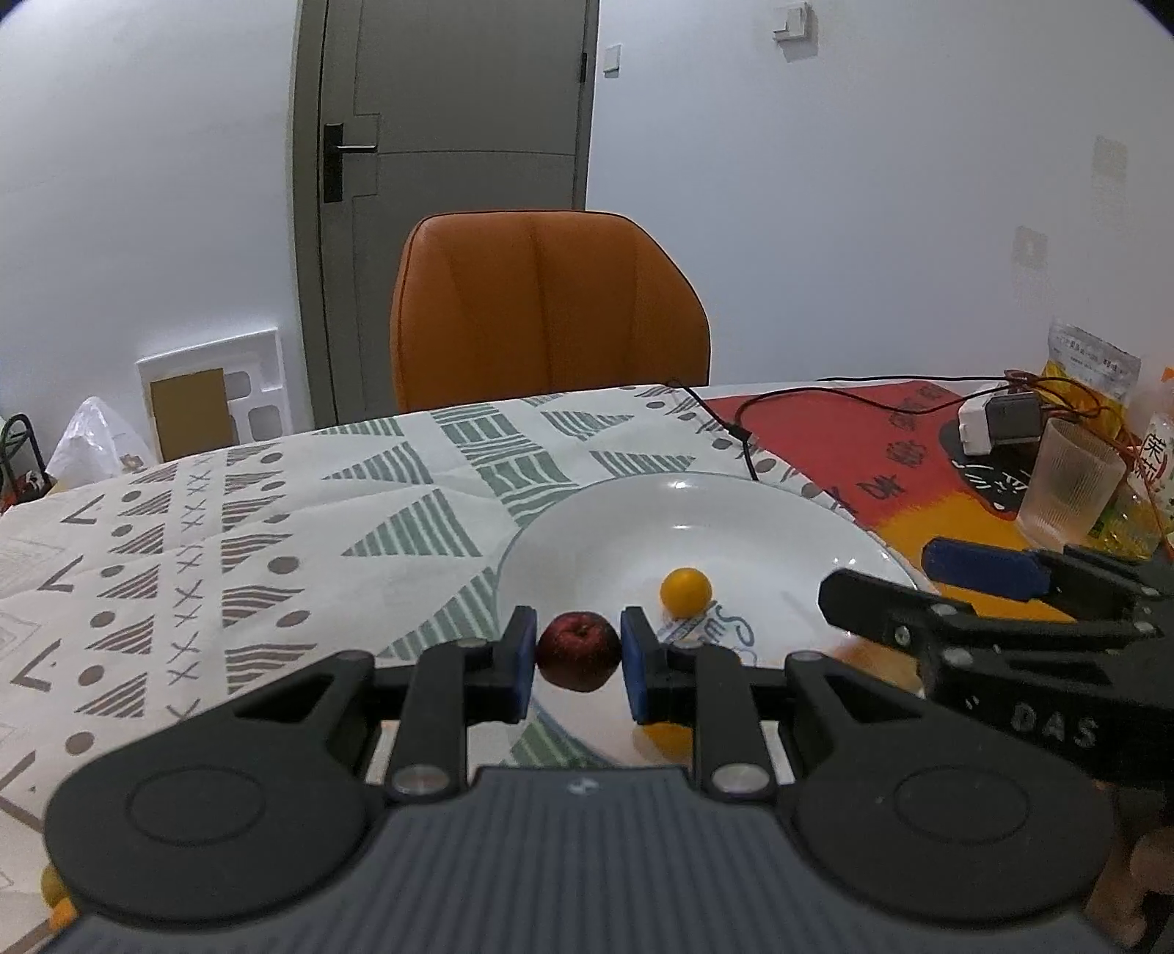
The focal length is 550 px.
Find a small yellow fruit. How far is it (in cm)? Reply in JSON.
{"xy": [687, 591], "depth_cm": 25.5}
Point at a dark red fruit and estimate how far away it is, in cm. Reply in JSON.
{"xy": [577, 657], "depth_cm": 12.9}
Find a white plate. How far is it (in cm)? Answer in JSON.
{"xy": [601, 551], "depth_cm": 27.9}
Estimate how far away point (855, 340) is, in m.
0.866
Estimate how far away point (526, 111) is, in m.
1.335
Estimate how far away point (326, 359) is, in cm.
145.4
